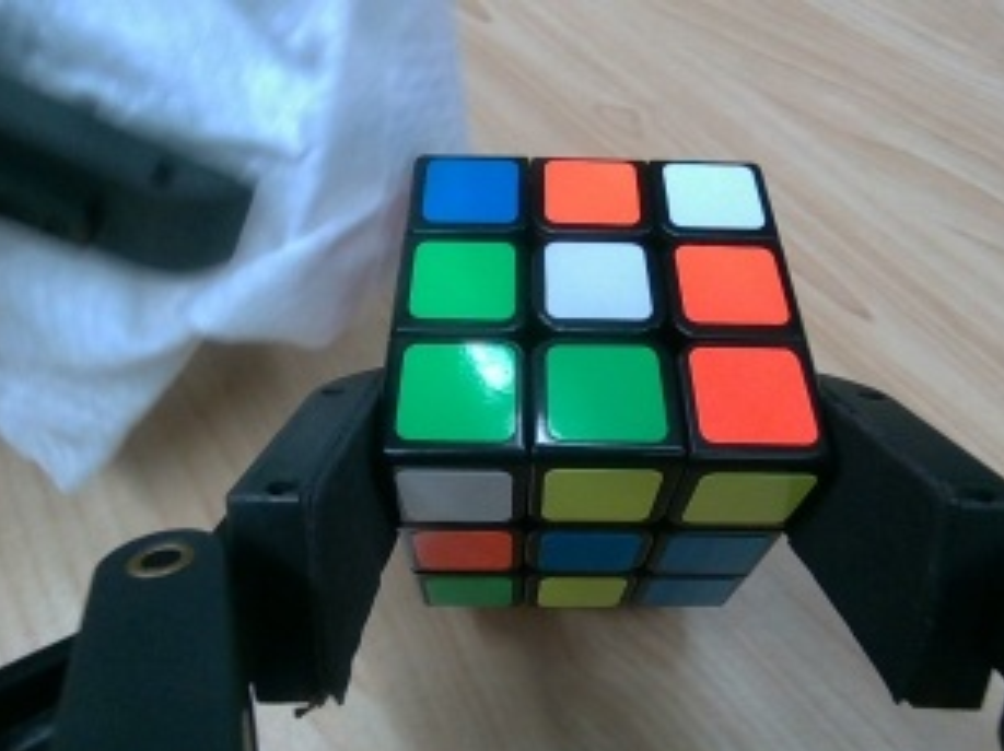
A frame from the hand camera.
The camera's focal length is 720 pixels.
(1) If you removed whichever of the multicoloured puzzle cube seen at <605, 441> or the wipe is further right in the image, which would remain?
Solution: The wipe.
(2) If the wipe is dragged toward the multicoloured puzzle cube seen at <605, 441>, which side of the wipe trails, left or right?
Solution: Left.
